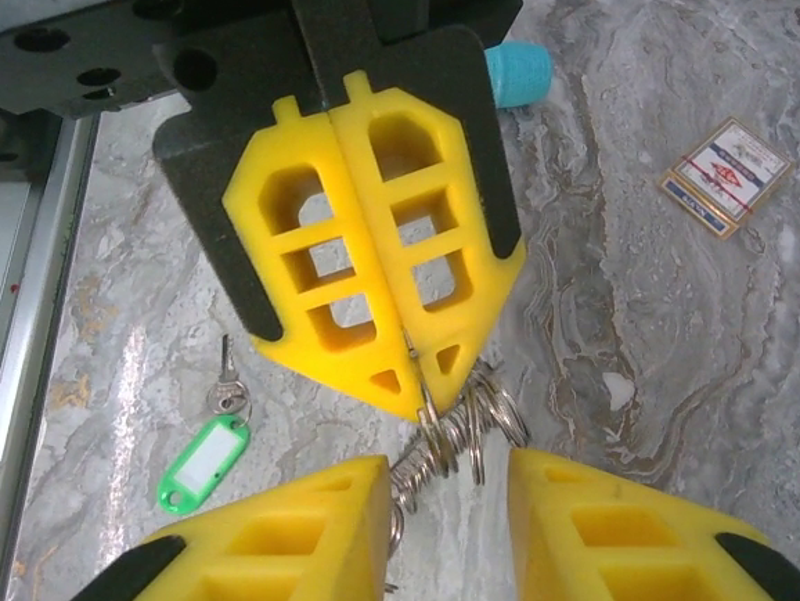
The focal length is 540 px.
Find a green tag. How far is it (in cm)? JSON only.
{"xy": [204, 463], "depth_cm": 25.0}
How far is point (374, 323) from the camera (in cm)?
10.1
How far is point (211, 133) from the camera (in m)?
0.082
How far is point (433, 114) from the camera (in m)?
0.087
